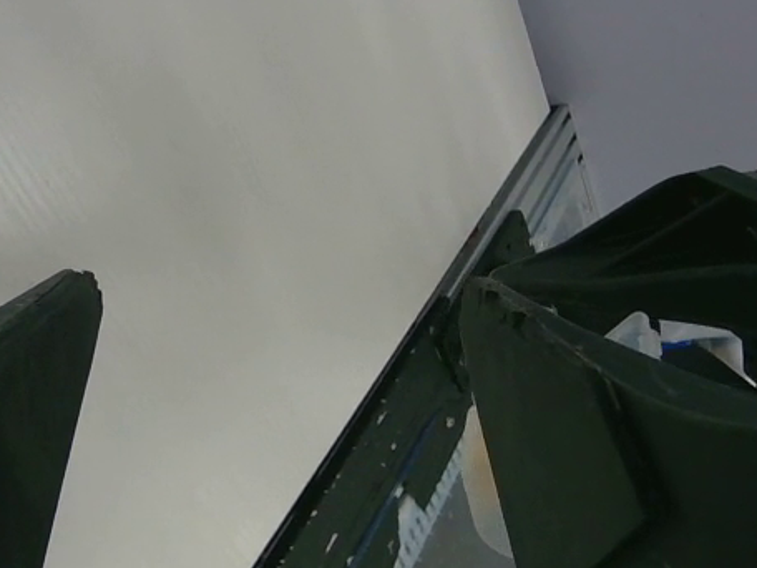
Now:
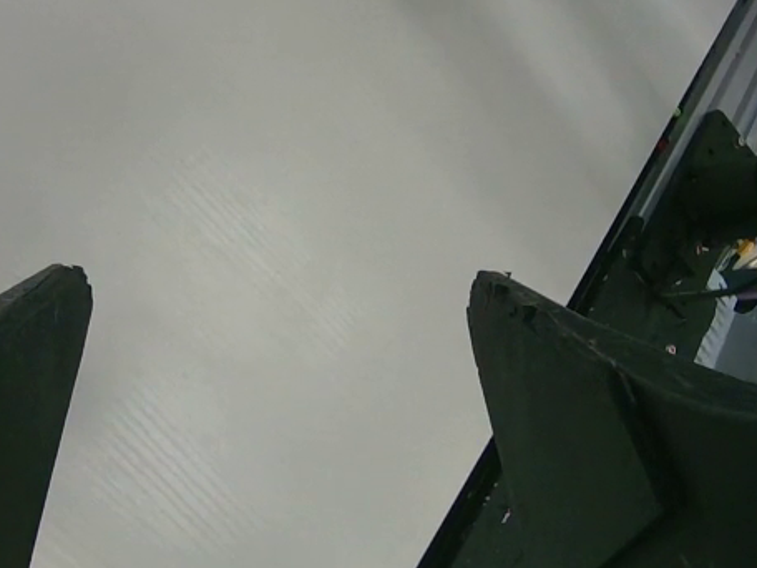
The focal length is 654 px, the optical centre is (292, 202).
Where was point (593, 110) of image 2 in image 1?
[431, 194]
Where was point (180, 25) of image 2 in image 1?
[75, 30]
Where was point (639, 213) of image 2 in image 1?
[447, 294]
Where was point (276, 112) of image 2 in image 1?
[158, 148]
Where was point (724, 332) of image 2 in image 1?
hidden
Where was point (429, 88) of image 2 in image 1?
[304, 149]
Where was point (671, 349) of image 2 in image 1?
[448, 421]
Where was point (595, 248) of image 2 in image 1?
[409, 323]
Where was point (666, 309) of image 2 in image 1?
[451, 385]
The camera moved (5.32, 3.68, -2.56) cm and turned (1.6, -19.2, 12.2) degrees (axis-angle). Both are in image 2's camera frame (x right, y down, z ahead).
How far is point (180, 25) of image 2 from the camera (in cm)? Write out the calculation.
In image 1: (75, 30)
Lens distortion: small
Without the rotation = (75, 30) rotated by (-1.6, 19.2, -12.2) degrees = (274, 83)
Shift in x = 274 − 180 = 94 px
Pixels from centre = 274 − 292 = -18 px
Depth = (focal length × move right − pixels from centre × move ahead) ÷ shift = (654 × 5.32 − (-18) × (-2.56)) ÷ 94 = (3479.28 − 46.08) ÷ 94 = 3433.2 ÷ 94 = 36.5 cm
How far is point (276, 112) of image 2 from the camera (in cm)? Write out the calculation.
In image 1: (158, 148)
Lens distortion: small
Without the rotation = (158, 148) rotated by (-1.6, 19.2, -12.2) degrees = (372, 173)
Shift in x = 372 − 276 = 96 px
Pixels from centre = 372 − 292 = 80 px
Depth = (focal length × move right − pixels from centre × move ahead) ÷ shift = (654 × 5.32 − 80 × (-2.56)) ÷ 96 = (3479.28 − (-204.8)) ÷ 96 = 3684.08 ÷ 96 = 38.4 cm
